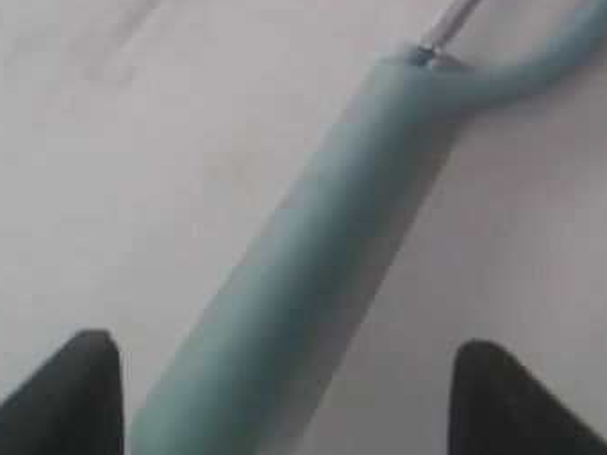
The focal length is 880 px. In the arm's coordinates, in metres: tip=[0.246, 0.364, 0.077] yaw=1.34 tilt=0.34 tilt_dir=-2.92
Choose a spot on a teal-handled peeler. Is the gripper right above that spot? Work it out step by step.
Teal-handled peeler: pixel (324, 263)
Going straight down, the gripper lands at: (329, 332)
Gap right in the image ≈ -0.001 m
Gap up in the image ≈ 0.015 m
Image right, in the arm's axes = (cos(yaw), sin(yaw)) = (cos(1.34), sin(1.34)) = (0.229, 0.973)
Image up, in the arm's axes = (-sin(yaw), cos(yaw)) = (-0.973, 0.229)
Move = gap right * image right + gap up * image up = -0.001 * (0.229, 0.973) + 0.015 * (-0.973, 0.229) = (-0.015, 0.002) m
Goal = tip + move = (0.246, 0.364) + (-0.015, 0.002) = (0.231, 0.366) m
Length of the move = sqrt((-0.015)^2 + 0.002^2) = 0.015 m
Lined up (within 0.02 m)? 0.015 < 0.02, so yes
